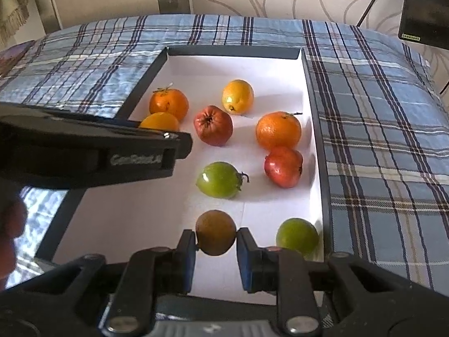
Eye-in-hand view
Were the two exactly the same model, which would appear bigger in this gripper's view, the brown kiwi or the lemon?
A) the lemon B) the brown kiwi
B) the brown kiwi

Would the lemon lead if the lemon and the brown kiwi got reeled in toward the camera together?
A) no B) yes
A) no

